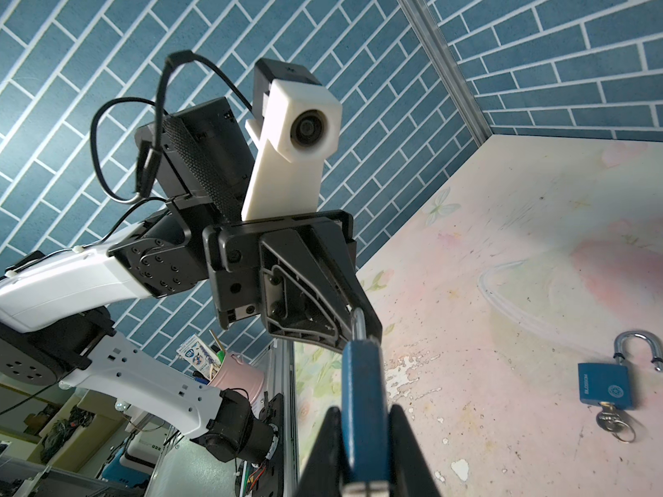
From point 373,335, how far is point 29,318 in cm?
34.9

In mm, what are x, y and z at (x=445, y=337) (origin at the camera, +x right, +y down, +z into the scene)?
(175, 127, 405)

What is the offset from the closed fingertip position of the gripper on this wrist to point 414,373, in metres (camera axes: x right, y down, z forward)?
(0.119, 0.124, 0.316)

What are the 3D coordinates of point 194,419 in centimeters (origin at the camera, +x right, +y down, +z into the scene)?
(-20.4, 24.3, 44.0)

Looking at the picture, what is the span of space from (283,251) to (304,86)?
71 mm

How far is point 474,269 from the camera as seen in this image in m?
0.443

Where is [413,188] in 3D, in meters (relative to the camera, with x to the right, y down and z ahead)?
(0.224, -0.148, 0.734)

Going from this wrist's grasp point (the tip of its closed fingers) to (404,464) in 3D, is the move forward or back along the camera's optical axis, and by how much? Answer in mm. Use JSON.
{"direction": "back", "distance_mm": 34}

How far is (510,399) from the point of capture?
291mm

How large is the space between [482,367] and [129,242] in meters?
0.392

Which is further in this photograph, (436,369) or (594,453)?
(436,369)

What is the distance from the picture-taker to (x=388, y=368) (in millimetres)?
453

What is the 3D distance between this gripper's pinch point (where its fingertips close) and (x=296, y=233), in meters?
0.087

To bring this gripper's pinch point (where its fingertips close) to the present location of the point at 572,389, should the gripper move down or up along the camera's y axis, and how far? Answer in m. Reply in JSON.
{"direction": "down", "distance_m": 0.080}

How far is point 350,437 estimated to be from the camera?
66 millimetres

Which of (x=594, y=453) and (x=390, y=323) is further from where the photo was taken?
(x=390, y=323)

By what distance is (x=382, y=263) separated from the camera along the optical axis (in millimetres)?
665

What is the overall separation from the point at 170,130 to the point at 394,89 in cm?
59.0

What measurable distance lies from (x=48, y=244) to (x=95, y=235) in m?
0.088

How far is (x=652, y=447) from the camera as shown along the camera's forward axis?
0.635 ft

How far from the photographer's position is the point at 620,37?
31.9 cm

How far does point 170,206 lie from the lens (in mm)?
222

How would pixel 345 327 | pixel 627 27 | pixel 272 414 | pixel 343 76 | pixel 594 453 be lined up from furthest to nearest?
pixel 343 76 > pixel 272 414 > pixel 627 27 > pixel 594 453 > pixel 345 327

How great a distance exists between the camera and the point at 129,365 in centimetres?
40.8

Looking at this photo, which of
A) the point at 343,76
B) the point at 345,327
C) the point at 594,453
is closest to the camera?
the point at 345,327

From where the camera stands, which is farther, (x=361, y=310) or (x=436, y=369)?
(x=436, y=369)

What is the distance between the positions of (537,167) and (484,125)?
24.4cm
